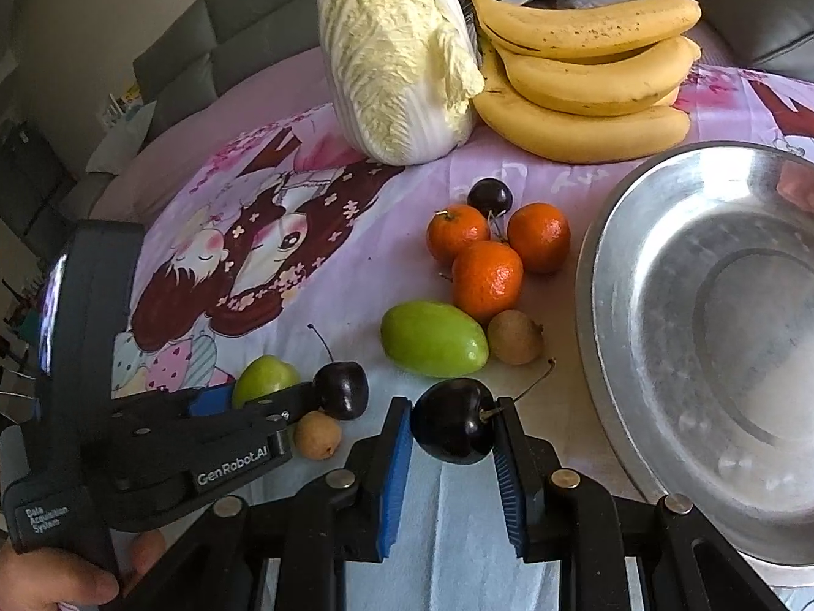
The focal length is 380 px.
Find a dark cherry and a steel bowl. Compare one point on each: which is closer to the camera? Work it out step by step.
Dark cherry: at (448, 428), depth ≈ 11.0 cm
Steel bowl: at (751, 312), depth ≈ 14.8 cm
Compare the depths: 11.0 < 14.8
Closer: dark cherry
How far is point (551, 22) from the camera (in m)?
0.191
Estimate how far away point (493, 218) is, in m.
0.229
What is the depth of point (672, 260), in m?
0.177
